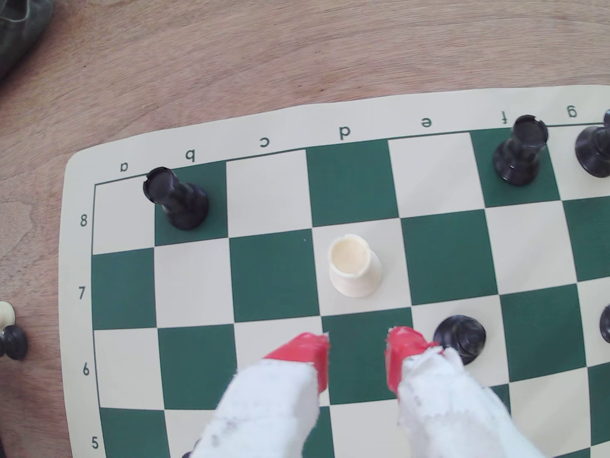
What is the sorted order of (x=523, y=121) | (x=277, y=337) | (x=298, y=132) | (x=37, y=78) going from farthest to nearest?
(x=37, y=78) → (x=298, y=132) → (x=277, y=337) → (x=523, y=121)

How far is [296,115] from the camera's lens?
0.790 feet

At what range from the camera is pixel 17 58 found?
10.94 inches

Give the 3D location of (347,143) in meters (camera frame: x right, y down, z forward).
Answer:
(0.019, -0.038, 0.233)

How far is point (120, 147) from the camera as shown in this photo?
253 millimetres

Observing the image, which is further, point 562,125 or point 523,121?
point 562,125

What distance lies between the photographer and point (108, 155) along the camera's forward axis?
253mm

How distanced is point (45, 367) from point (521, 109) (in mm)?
271

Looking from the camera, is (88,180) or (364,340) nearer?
(364,340)

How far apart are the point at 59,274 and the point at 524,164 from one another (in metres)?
0.228

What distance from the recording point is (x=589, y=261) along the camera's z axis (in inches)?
7.92

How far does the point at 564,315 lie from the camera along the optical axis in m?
0.198

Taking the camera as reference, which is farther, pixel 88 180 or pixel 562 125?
pixel 88 180

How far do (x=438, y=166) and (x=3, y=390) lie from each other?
0.856 ft

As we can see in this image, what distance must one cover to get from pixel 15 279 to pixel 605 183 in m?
0.309

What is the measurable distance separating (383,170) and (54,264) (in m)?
0.173

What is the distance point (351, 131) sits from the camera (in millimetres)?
234

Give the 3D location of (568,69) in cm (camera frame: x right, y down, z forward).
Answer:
(13.3, -8.3, 22.7)

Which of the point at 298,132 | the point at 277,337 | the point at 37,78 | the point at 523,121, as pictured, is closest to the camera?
the point at 523,121

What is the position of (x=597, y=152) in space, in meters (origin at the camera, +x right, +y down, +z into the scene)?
(0.130, -0.036, 0.200)

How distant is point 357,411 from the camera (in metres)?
0.202

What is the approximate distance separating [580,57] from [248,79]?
0.175 meters

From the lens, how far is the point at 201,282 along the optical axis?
22.7 cm
